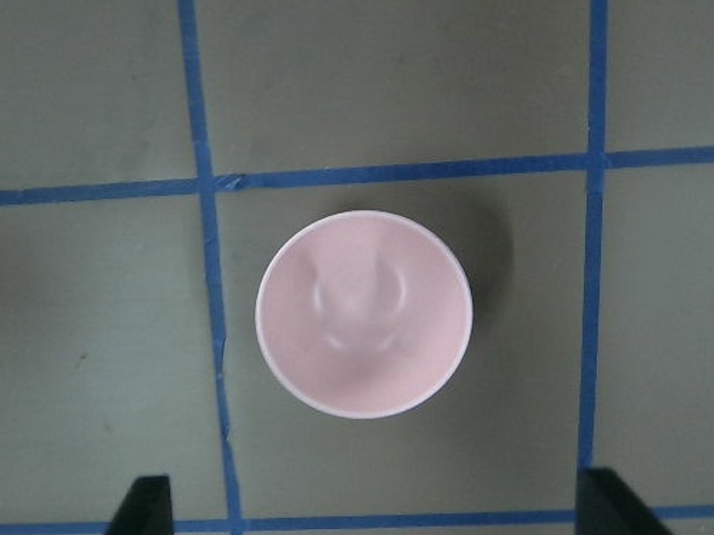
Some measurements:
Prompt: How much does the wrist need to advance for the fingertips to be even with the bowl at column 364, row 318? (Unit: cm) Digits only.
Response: 25.9

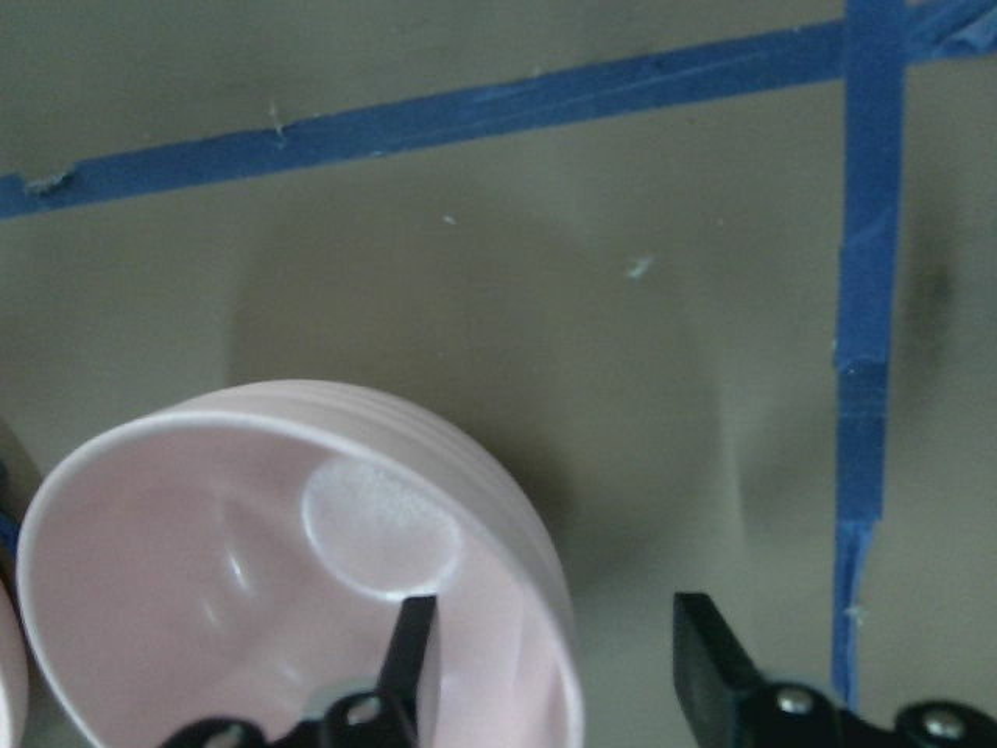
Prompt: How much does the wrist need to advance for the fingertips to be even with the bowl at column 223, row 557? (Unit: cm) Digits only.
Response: 3.9

